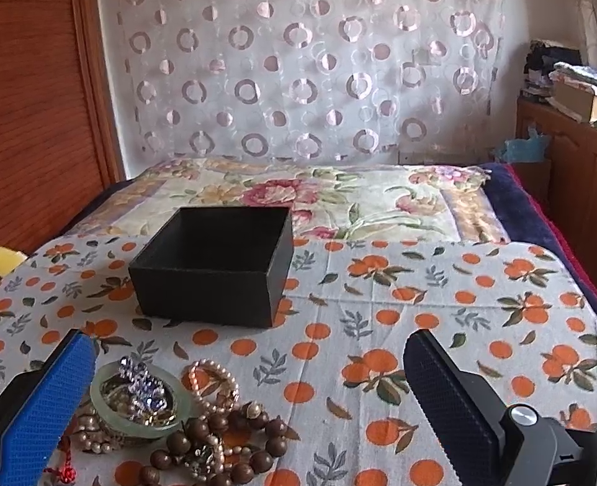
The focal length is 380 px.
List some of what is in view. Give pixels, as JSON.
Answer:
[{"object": "pale green bangle", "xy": [137, 403]}, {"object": "dark wooden bead bracelet", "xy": [211, 458]}, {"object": "open black box", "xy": [218, 266]}]

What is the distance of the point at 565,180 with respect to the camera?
58.12 inches

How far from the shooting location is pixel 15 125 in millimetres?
857

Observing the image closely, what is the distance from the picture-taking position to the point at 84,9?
3.515 ft

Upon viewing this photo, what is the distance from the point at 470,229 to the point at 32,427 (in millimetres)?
1101

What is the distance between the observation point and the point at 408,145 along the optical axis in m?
2.126

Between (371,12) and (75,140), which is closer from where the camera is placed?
(75,140)

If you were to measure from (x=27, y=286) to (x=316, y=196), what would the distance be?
0.970 metres

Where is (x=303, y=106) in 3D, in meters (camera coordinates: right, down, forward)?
(0.042, -0.773, 2.088)

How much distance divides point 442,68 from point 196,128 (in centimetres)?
150.5

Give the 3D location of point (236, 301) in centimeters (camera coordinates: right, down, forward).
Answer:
(-5.0, 4.8, 30.7)

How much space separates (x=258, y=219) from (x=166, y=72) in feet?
6.770

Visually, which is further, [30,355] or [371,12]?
[371,12]

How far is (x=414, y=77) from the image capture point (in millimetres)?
1931

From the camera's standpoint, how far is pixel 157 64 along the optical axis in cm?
202.1

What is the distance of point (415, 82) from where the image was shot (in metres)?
1.945

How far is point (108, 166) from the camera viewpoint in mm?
1380

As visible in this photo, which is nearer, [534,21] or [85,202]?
[85,202]
